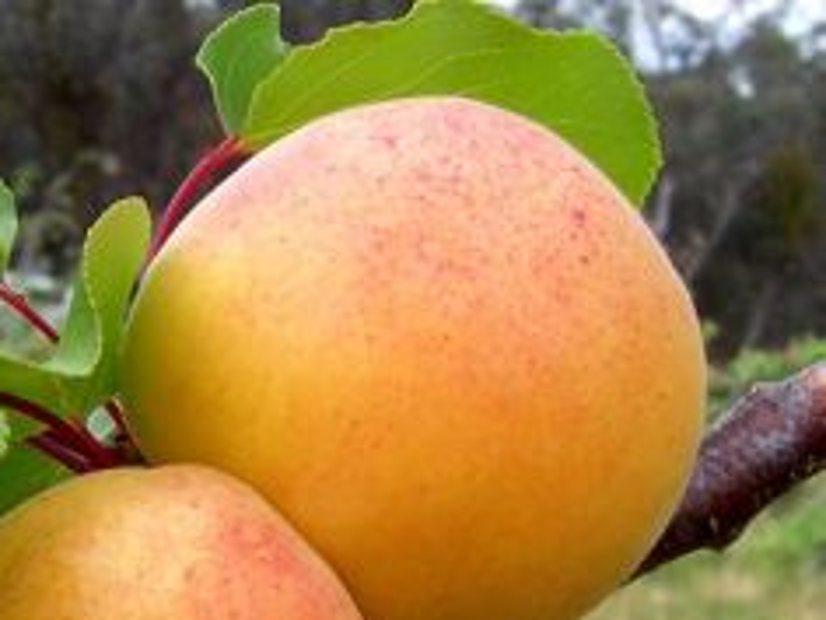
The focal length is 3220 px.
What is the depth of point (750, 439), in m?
0.356
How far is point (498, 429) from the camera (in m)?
0.282
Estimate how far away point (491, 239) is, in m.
0.287
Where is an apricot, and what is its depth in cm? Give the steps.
Location: (432, 366)
Opposite edges: (201, 204), (656, 534)
Apparent size = √((656 - 201)² + (534 - 204)²) = 562 px
Real size ≈ 5.0 cm
Depth = focal length × real size / apparent size = 3220 × 5.0 / 562 = 28.6 cm
